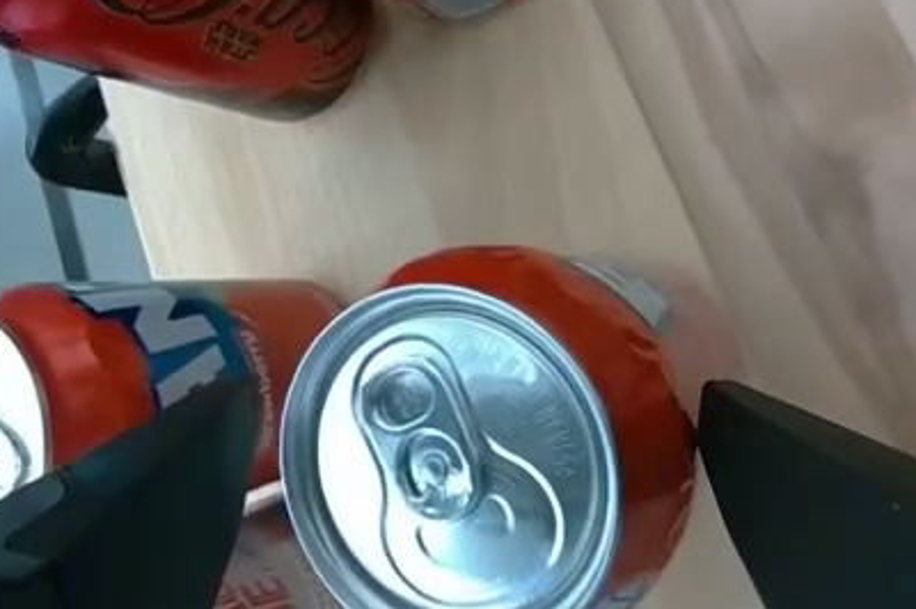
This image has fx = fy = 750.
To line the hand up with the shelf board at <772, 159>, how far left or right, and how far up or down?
Right: 10.4 cm, then up: 1.1 cm
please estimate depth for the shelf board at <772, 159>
23.5 cm
